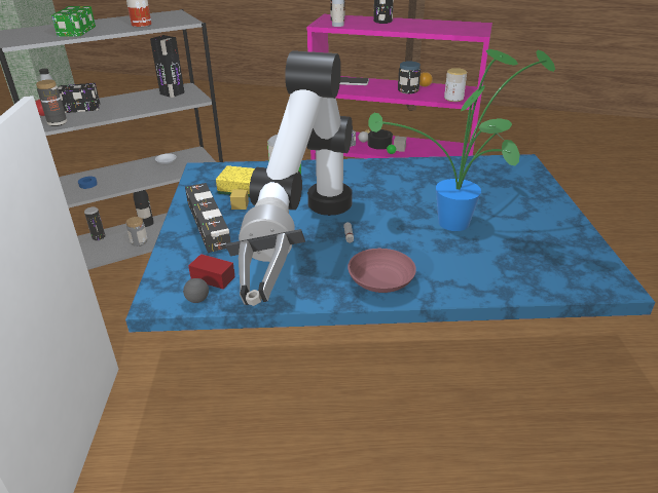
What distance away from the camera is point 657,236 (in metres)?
2.30

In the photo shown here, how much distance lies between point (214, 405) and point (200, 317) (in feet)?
2.66

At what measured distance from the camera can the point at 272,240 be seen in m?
0.86

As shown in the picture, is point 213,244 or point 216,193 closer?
point 213,244

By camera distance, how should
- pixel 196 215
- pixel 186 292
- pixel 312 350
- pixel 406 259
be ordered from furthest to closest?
pixel 312 350 → pixel 196 215 → pixel 406 259 → pixel 186 292

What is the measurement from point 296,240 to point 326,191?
276 mm

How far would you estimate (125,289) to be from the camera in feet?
6.70

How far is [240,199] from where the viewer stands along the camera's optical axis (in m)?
1.13

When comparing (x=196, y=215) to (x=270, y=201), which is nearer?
(x=270, y=201)

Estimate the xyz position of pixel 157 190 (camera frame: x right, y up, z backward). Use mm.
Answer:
(-818, 268, -2668)

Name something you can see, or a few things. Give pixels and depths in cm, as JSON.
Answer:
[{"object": "block", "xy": [212, 270], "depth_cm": 91.8}, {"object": "ball", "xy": [195, 290], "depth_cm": 87.3}, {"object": "bowl", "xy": [381, 269], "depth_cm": 96.1}]

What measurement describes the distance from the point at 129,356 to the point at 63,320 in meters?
0.44

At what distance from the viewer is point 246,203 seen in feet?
3.74

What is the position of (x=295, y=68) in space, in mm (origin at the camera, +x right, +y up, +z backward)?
(-53, 280, -878)

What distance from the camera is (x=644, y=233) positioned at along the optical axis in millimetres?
2320

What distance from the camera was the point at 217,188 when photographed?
119.1cm

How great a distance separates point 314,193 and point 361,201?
0.350 feet

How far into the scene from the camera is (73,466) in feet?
4.53
